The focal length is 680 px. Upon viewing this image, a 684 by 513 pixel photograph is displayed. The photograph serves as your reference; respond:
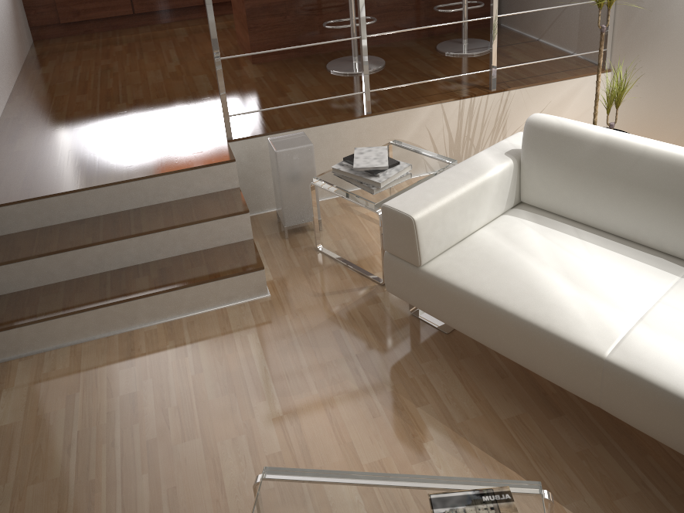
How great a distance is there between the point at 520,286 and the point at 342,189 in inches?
38.4

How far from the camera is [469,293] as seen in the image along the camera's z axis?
2317mm

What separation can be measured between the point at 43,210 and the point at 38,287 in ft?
1.14

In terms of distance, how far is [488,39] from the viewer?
4.62 meters

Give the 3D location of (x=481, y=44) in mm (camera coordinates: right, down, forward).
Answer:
(952, -1439, 4459)

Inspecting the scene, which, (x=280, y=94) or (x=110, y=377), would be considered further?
(x=280, y=94)

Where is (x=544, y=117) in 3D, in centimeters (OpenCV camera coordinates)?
(80, -54, 262)

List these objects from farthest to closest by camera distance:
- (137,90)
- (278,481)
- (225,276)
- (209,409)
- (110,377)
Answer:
(137,90), (225,276), (110,377), (209,409), (278,481)

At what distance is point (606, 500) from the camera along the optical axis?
208 cm

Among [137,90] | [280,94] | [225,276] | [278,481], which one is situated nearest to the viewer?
[278,481]

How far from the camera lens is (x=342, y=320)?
2848 mm

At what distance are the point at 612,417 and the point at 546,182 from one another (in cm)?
87

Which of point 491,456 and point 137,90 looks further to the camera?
point 137,90

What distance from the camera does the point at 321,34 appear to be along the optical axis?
4.55 metres

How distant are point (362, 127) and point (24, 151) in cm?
176

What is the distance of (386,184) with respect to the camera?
2901 mm

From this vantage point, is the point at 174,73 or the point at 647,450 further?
the point at 174,73

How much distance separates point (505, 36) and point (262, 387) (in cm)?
326

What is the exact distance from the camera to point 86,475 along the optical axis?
90.3 inches

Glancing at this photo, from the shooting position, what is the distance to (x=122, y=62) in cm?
478

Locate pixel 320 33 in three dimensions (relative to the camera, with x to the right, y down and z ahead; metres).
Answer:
(-0.15, -1.54, 4.54)

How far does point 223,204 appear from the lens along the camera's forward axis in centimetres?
313

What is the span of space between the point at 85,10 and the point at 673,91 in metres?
4.61
